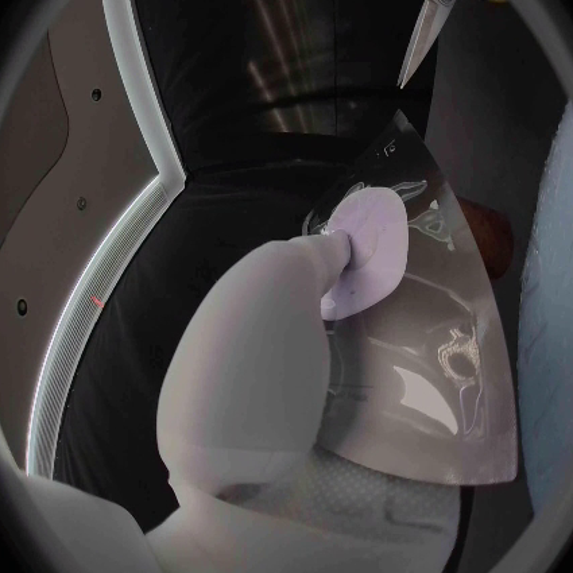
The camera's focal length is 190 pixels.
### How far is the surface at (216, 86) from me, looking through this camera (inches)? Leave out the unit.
31.4

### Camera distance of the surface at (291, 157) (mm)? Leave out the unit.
1043

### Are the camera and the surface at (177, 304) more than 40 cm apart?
Yes.

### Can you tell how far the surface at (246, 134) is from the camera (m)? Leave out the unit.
0.996

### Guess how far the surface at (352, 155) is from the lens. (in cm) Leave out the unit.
90.5

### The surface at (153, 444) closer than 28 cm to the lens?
No.

